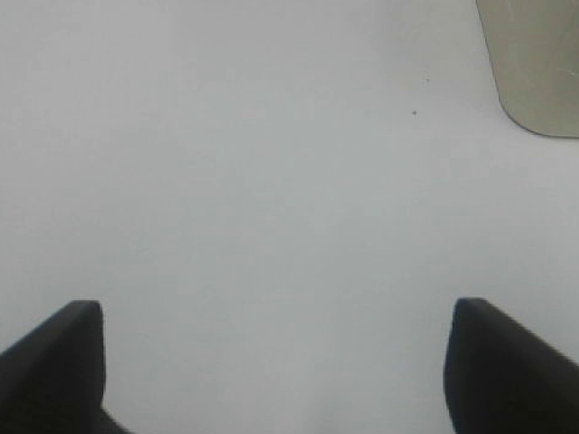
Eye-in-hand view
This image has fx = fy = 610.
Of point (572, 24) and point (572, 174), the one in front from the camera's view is point (572, 24).
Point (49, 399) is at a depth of 9.4 cm.
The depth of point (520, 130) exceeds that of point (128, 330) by 8.6 cm.
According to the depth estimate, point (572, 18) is 34.1 cm from the camera.
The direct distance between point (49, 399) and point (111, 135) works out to 30.8 cm.
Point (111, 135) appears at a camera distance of 38.2 cm.
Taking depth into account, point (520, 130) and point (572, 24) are 8.3 cm apart.
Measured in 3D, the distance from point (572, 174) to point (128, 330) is 28.8 cm.
